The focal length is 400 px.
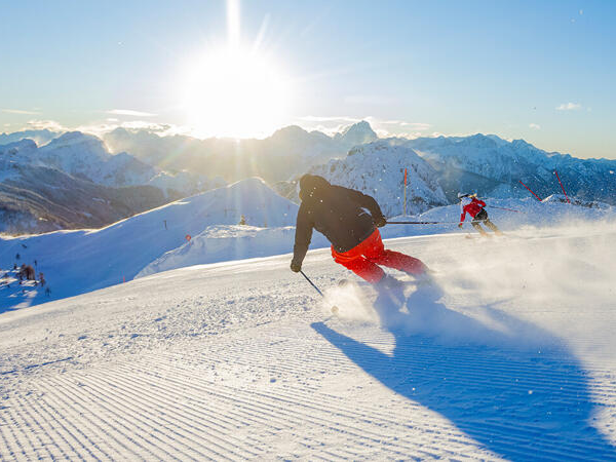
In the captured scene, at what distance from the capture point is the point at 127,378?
12.5 ft

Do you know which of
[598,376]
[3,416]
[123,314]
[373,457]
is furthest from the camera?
[123,314]

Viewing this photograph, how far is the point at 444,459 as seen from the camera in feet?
6.48

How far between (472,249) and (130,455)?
8122 mm

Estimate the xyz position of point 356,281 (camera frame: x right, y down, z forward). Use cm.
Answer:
(80, 85, 667)

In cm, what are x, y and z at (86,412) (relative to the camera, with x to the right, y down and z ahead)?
(-177, 145, 308)

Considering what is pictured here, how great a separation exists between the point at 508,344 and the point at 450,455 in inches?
64.7

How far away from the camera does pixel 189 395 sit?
322 cm

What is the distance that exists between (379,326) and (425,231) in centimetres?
1395

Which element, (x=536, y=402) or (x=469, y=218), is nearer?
(x=536, y=402)

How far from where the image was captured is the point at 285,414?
8.72 ft

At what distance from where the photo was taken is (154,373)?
3.87 meters

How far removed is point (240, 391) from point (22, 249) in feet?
184

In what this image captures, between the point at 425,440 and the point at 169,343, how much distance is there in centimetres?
361

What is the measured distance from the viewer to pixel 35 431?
282cm

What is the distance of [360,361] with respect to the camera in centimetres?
346

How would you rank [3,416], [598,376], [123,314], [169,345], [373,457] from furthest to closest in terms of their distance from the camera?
1. [123,314]
2. [169,345]
3. [3,416]
4. [598,376]
5. [373,457]

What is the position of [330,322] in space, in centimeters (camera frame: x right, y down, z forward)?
(26, 112, 481)

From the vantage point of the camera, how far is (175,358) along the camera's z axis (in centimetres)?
423

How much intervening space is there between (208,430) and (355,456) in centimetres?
104

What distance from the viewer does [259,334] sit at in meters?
4.69

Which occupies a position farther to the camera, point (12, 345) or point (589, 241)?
point (589, 241)

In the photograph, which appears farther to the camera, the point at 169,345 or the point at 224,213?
the point at 224,213
